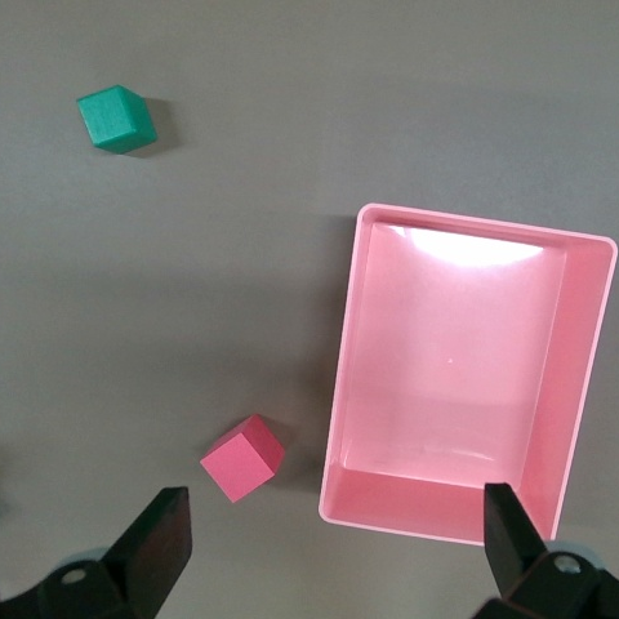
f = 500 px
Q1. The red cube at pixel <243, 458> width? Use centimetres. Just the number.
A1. 7.9

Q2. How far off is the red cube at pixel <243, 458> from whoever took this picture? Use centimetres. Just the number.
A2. 53.8

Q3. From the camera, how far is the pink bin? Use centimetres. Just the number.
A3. 49.3

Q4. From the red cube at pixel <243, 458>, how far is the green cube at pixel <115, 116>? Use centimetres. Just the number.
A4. 37.7

